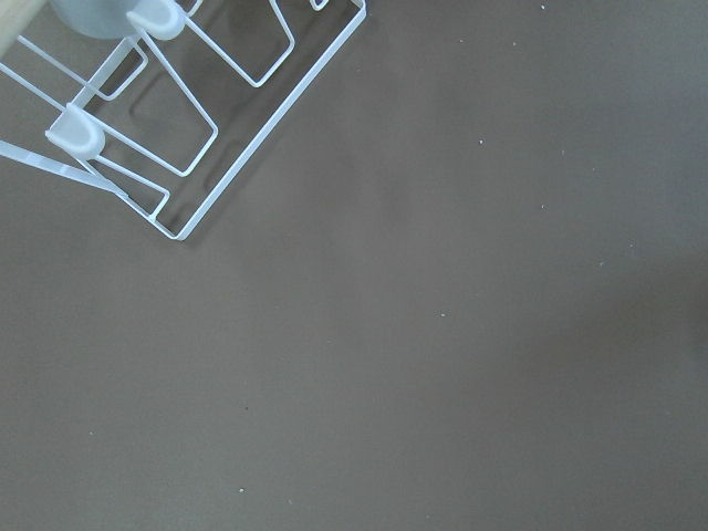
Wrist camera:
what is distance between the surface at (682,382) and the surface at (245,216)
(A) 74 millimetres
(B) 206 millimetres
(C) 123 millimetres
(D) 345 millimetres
(D) 345 millimetres

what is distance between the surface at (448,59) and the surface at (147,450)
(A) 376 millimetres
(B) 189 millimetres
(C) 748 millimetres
(A) 376 millimetres

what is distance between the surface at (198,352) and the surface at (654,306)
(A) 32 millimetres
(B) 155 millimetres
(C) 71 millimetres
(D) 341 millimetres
(D) 341 millimetres

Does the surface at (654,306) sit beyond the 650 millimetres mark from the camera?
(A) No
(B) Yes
(A) No

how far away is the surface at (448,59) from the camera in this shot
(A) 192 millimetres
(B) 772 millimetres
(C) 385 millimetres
(C) 385 millimetres

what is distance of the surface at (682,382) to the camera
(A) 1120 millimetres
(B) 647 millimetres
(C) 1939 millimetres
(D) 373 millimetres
(D) 373 millimetres

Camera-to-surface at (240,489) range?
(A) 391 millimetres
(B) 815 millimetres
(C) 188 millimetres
(A) 391 millimetres

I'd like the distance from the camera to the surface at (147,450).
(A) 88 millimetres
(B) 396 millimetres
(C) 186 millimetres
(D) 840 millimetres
(B) 396 millimetres

